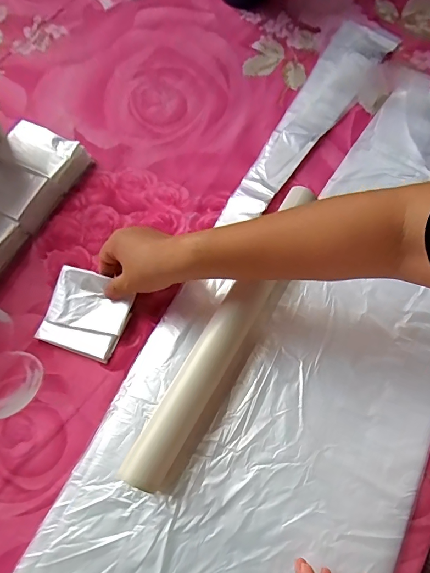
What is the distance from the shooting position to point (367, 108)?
0.534 meters

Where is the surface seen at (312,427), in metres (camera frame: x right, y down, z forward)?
(0.101, 0.146, 0.343)

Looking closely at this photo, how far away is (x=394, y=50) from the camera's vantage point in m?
0.566

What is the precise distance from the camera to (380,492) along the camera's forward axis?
0.991ft

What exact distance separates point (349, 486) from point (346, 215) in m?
0.250

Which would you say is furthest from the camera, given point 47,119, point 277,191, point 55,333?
point 47,119

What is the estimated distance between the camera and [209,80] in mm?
586

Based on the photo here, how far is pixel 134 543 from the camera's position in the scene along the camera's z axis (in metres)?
0.321

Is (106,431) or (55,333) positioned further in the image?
(55,333)

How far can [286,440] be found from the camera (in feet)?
1.122

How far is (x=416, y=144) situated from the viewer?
484 millimetres

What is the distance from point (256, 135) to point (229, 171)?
6.9 cm

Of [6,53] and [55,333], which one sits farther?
[6,53]

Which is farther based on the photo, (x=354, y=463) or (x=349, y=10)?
(x=349, y=10)

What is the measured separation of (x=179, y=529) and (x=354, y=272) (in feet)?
0.945

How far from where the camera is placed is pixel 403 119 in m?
0.497

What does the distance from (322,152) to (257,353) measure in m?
0.285

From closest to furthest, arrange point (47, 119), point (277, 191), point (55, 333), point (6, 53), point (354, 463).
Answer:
point (354, 463), point (55, 333), point (277, 191), point (47, 119), point (6, 53)

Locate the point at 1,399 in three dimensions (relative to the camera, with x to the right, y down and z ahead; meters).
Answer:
(-0.216, 0.126, 0.413)

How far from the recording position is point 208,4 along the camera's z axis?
65.4cm

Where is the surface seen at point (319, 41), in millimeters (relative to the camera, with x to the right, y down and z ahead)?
(162, -340, 591)

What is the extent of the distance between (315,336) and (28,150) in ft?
1.348

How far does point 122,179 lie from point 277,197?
199 millimetres
